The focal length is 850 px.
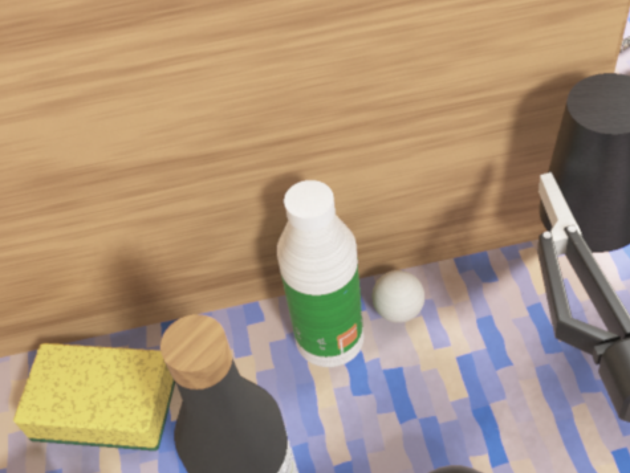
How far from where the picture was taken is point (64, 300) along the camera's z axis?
624 mm

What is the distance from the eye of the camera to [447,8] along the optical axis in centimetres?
48.5

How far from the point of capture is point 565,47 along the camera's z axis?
0.527 metres

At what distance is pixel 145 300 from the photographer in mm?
644

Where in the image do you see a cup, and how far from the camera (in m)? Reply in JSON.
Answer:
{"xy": [606, 159], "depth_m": 0.494}

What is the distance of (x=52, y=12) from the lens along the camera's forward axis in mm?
437

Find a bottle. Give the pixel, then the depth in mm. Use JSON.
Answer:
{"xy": [320, 277], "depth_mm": 541}

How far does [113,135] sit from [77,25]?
0.267 ft

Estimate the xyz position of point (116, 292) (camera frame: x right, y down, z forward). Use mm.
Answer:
(-148, 41, 629)

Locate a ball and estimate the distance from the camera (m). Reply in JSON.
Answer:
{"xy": [398, 296], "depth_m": 0.622}

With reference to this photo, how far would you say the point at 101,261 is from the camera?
23.57 inches

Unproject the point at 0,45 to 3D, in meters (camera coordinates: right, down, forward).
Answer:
(-0.165, -0.100, 0.446)

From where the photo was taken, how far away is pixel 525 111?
0.566m

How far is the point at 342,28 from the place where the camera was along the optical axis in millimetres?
481

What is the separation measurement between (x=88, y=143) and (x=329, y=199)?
149 mm

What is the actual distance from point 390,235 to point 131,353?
0.691ft

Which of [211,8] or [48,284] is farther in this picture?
[48,284]

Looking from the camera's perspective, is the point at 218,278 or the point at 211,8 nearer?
the point at 211,8

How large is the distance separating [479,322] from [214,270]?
8.09 inches
